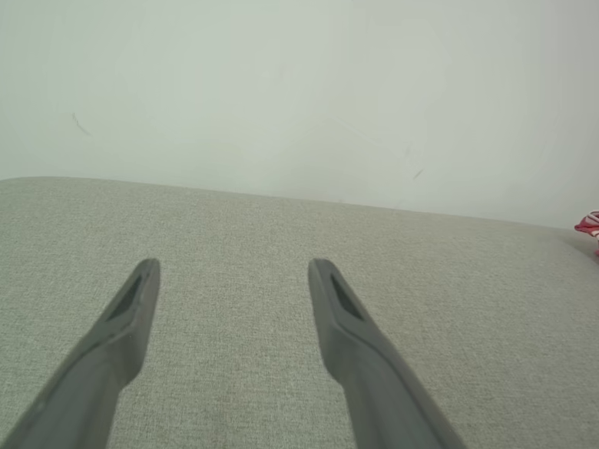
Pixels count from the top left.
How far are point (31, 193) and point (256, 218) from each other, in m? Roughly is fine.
roughly 0.26 m
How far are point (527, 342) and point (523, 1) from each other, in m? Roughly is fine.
roughly 0.49 m
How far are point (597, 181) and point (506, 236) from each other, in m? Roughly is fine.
roughly 0.36 m
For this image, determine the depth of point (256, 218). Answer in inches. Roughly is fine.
roughly 16 in
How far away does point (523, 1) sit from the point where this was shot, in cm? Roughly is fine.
roughly 57 cm
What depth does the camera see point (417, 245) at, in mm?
roughly 411 mm
